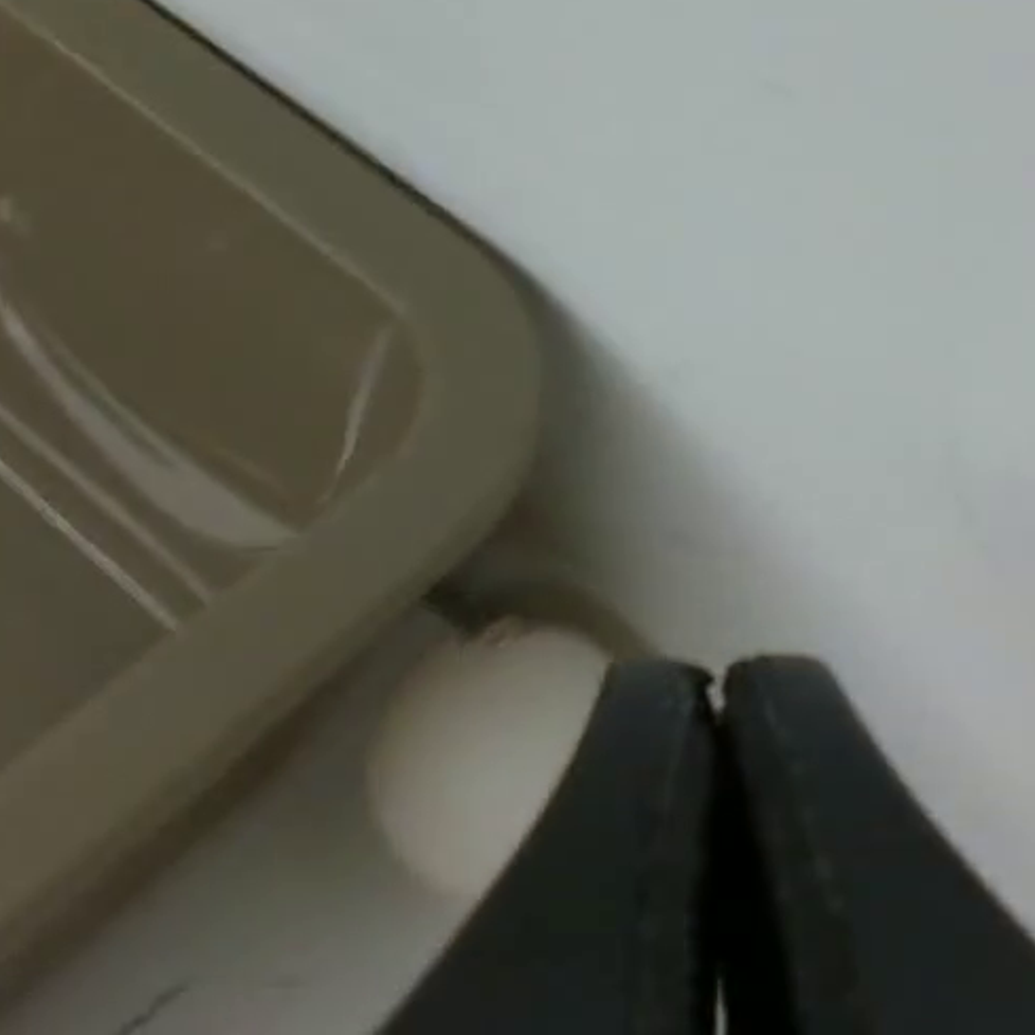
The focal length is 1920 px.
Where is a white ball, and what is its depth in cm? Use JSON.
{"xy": [498, 693], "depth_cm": 29.7}
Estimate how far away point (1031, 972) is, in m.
0.08
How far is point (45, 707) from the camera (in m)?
0.29
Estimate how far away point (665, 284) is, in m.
0.24
